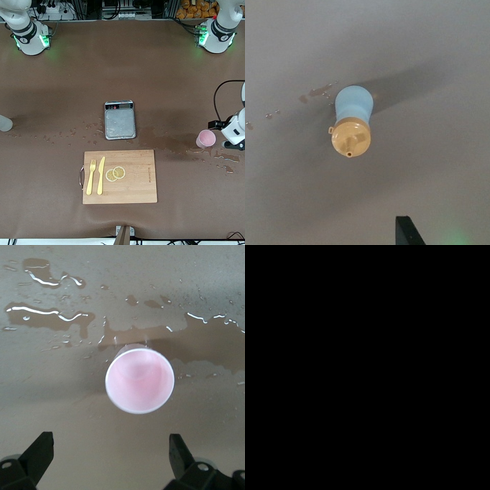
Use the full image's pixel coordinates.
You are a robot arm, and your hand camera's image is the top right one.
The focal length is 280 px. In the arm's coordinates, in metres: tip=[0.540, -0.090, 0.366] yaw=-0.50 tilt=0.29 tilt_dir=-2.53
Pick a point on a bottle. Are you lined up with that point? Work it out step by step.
Bottle: pixel (352, 122)
Where the gripper would land: (351, 77)
Gap right in the image ≈ 0.011 m
Gap up in the image ≈ -0.025 m
Image right, in the arm's axes = (cos(yaw), sin(yaw)) = (cos(-0.50), sin(-0.50)) = (0.878, -0.479)
Image up, in the arm's axes = (-sin(yaw), cos(yaw)) = (0.479, 0.878)
Move = gap right * image right + gap up * image up = 0.011 * (0.878, -0.479) + (-0.025) * (0.479, 0.878) = (-0.002, -0.027) m
Target = tip + move = (0.540, -0.090) + (-0.002, -0.027) = (0.538, -0.117) m
Distance to move = sqrt((-0.002)^2 + (-0.027)^2) = 0.027 m
Lined up (within 0.02 m)? 0.027 >= 0.02, so no
